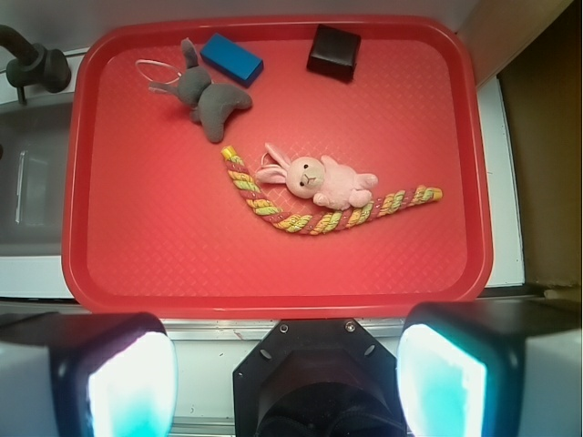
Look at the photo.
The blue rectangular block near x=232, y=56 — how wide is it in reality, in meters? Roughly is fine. 0.04 meters.
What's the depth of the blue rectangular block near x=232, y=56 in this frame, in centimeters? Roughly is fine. 32 centimeters.
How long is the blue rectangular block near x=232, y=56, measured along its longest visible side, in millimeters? 68 millimeters.
